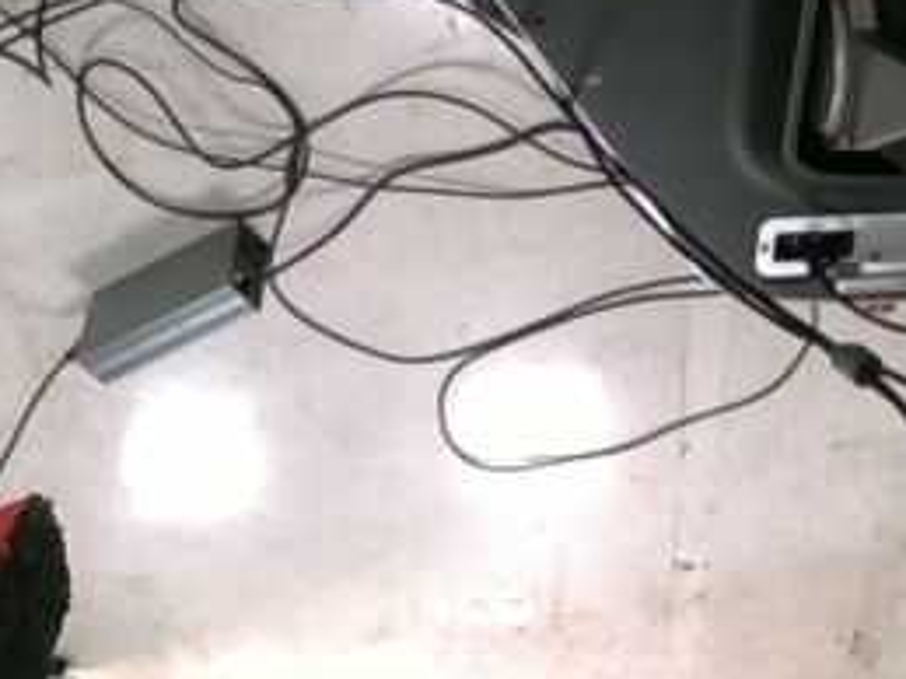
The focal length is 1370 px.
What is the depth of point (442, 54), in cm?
125.6
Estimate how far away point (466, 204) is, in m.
1.385
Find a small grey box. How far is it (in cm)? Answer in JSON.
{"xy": [204, 285], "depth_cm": 135.2}
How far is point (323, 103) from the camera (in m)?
1.291
